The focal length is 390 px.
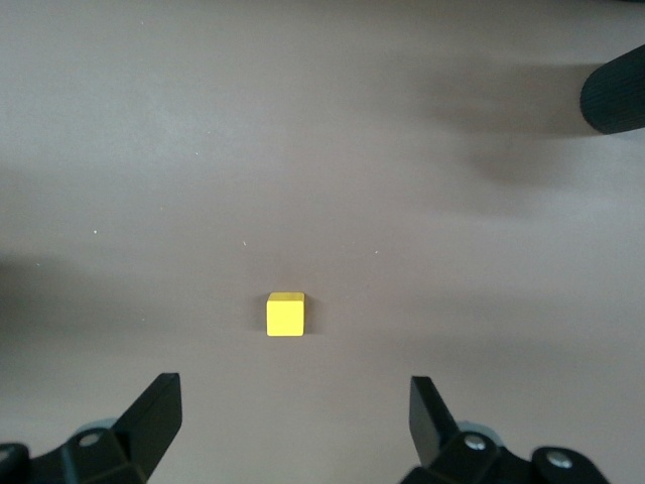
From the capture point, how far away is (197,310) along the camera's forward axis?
0.582 metres

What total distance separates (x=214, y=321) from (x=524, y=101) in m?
0.543

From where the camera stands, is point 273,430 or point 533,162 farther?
point 273,430

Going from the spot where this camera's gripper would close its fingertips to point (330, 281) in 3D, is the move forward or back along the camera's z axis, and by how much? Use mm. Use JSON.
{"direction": "forward", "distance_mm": 408}

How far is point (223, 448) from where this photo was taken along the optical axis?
60.9cm

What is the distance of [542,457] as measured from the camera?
0.320ft

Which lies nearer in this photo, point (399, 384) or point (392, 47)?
point (392, 47)

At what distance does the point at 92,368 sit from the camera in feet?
1.959

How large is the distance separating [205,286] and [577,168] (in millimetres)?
560

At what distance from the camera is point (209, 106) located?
0.544 meters

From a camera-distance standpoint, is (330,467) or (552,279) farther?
(330,467)

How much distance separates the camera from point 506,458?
4.07 inches

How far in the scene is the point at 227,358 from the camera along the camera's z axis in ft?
1.938

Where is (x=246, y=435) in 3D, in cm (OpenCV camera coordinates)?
(-12.3, 29.9, 60.6)

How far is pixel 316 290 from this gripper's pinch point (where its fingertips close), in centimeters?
41.1

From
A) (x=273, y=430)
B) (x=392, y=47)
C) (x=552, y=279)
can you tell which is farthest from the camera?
(x=273, y=430)

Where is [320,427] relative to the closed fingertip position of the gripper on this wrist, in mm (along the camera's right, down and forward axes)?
(5, 224, 437)

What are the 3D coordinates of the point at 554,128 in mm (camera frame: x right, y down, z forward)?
(319, -160, 537)

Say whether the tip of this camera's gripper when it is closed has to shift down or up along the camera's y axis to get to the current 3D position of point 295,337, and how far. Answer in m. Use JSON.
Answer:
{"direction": "down", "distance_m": 0.080}

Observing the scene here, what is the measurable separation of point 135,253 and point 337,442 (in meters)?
0.420

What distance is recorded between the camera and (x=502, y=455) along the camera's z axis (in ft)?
0.335

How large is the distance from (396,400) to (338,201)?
31.5 cm

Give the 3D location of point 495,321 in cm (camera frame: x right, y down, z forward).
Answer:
(25.1, 11.5, 57.3)

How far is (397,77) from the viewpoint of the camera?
53.4 centimetres

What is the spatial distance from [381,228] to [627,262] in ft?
1.179

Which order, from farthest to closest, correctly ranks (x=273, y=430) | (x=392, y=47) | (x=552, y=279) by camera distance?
(x=273, y=430) > (x=552, y=279) > (x=392, y=47)

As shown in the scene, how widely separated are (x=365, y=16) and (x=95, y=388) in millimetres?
678
